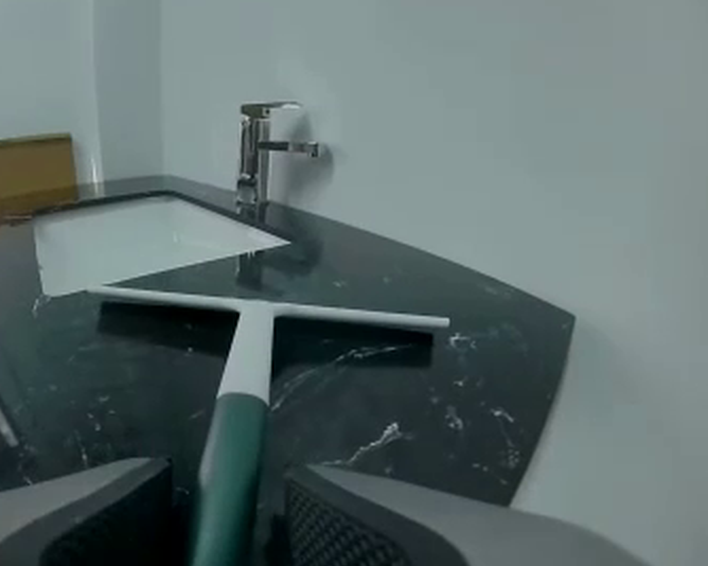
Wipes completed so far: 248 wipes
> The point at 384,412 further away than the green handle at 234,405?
Yep
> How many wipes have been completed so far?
248 wipes
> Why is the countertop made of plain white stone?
The countertop isn't white; it's black with pale veins and specks.
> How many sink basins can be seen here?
There is one sink basin in view.
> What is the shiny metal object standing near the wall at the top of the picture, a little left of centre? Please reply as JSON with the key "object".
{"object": "faucet"}
